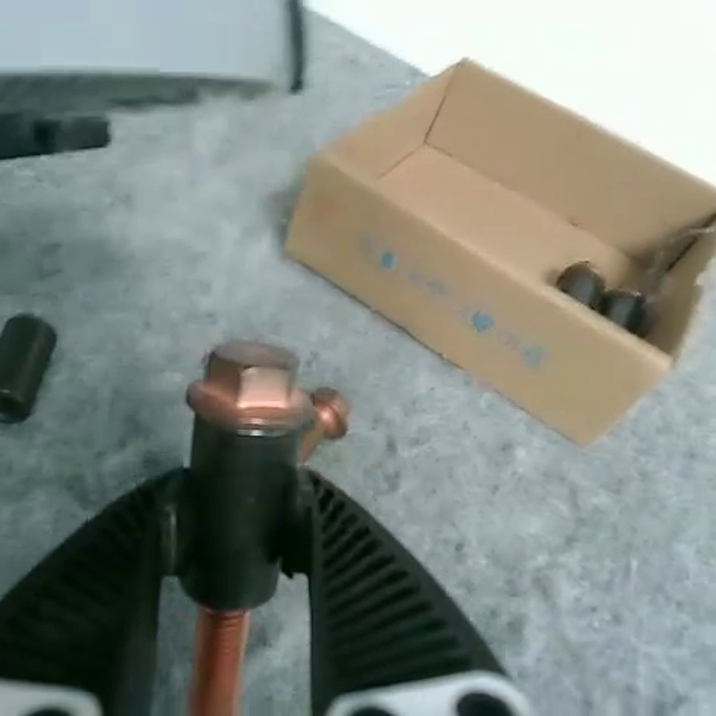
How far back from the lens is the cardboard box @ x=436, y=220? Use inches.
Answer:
roughly 9.8 in
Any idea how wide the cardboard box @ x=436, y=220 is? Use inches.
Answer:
roughly 6.0 in
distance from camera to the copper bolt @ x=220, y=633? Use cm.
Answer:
roughly 12.0 cm
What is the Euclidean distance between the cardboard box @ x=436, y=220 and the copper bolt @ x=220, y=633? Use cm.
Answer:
roughly 17.7 cm
